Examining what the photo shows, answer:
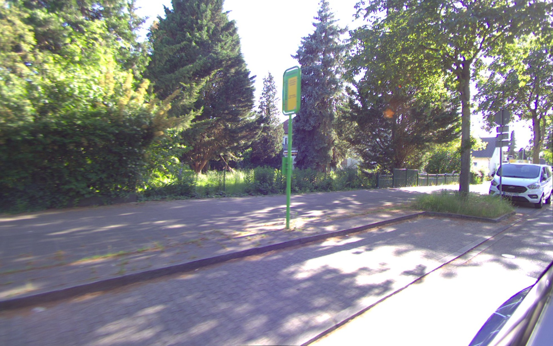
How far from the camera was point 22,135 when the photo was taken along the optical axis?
6.16m

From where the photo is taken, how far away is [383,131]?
2083 centimetres

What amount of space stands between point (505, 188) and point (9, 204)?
15.4m

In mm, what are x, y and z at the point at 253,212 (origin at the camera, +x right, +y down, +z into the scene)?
(-487, 1048, 7310)

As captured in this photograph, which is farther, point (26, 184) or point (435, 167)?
point (435, 167)

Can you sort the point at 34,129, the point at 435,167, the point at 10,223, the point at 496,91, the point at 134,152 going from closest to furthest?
the point at 10,223 → the point at 34,129 → the point at 134,152 → the point at 496,91 → the point at 435,167

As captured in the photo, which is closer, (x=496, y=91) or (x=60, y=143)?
(x=60, y=143)

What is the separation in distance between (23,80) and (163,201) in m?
4.17

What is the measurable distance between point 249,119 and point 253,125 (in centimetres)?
86

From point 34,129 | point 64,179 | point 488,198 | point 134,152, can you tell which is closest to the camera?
point 34,129

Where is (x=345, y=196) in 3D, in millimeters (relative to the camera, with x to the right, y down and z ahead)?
(2844, 1026, 11240)

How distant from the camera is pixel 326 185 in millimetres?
13827

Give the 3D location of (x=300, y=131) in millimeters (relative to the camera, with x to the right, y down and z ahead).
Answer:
(2459, -3284, 25268)

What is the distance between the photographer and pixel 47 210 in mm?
6353

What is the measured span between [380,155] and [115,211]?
16076 millimetres

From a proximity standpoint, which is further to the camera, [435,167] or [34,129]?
[435,167]

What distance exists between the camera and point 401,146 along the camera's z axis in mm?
18346

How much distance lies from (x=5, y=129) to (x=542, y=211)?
17.6 metres

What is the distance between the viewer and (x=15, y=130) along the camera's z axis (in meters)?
6.20

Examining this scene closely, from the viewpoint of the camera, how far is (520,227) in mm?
8002

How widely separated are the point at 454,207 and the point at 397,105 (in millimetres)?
9480

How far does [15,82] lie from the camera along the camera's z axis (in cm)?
656

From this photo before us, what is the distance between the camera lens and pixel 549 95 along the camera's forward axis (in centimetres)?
1929
